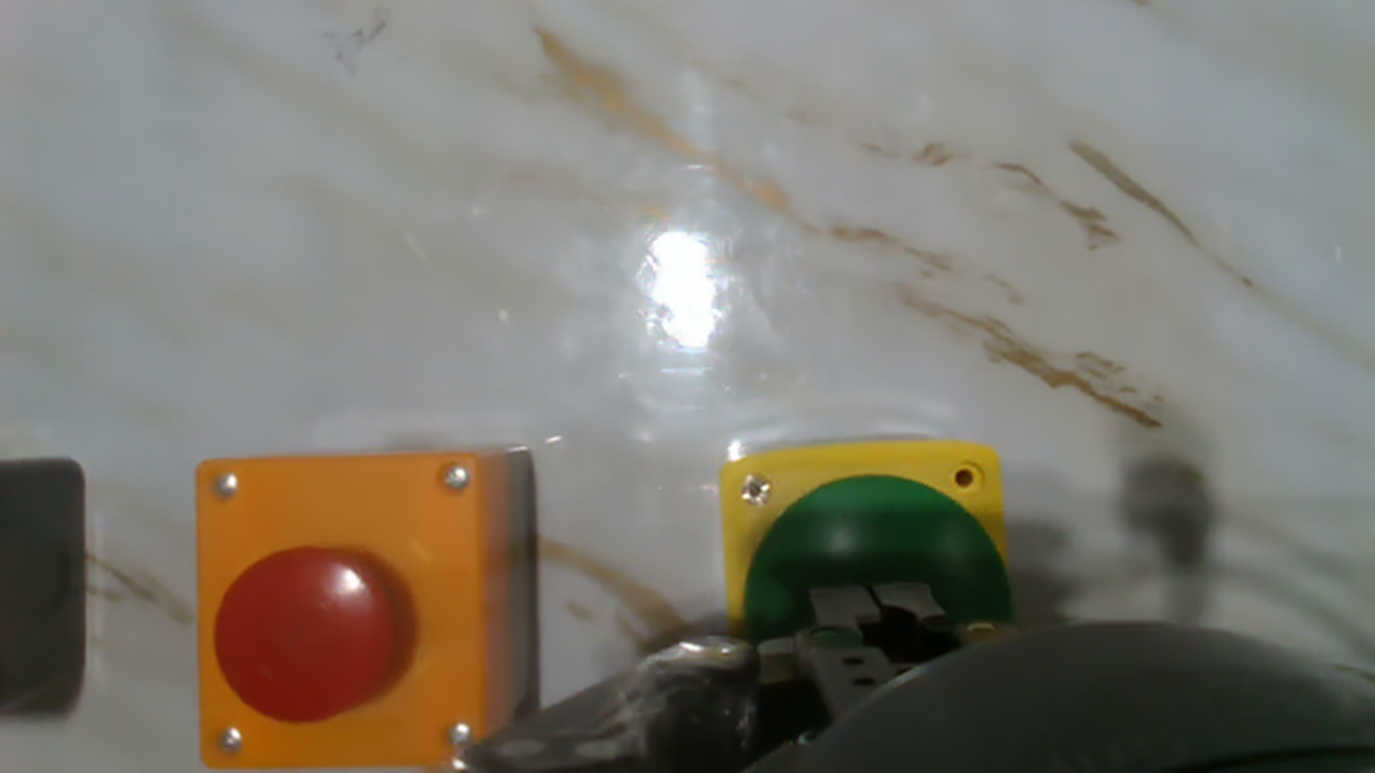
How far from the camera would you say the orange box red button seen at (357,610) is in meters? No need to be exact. 0.22 m
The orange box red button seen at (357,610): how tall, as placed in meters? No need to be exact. 0.09 m
